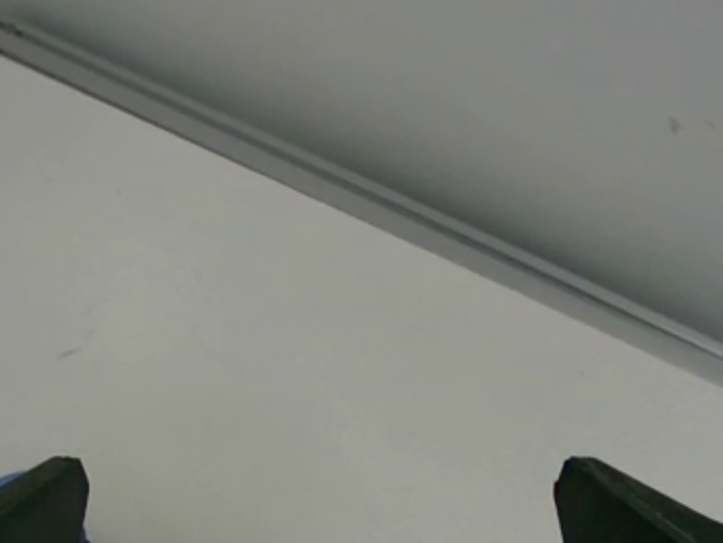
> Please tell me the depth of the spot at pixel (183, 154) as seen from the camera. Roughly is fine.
Looks like 0.70 m.
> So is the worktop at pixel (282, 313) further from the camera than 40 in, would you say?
no
